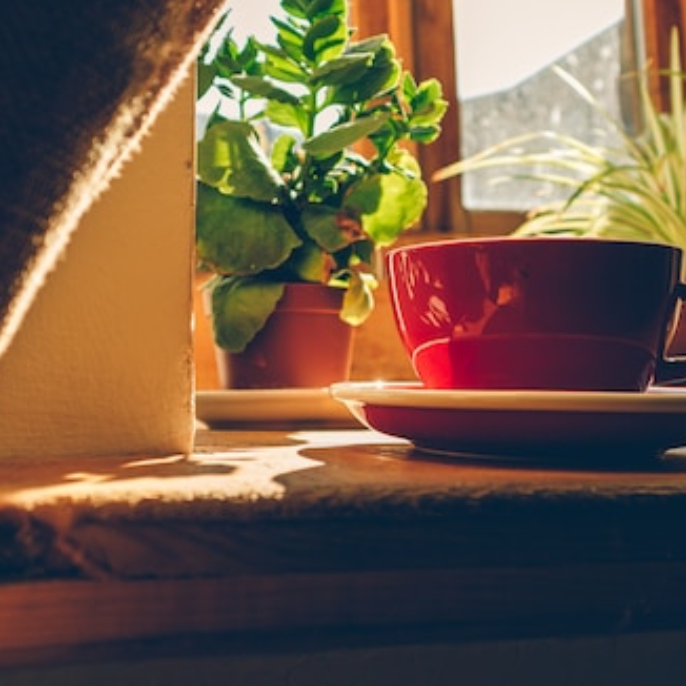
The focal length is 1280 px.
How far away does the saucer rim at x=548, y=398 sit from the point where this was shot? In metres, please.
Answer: 0.38 metres
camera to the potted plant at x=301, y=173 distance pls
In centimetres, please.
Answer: 71 centimetres
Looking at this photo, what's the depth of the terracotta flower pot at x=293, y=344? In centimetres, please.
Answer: 69 centimetres
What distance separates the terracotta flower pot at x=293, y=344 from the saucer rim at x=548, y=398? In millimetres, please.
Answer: 309 millimetres
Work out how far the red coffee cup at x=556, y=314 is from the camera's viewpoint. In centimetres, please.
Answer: 43 centimetres
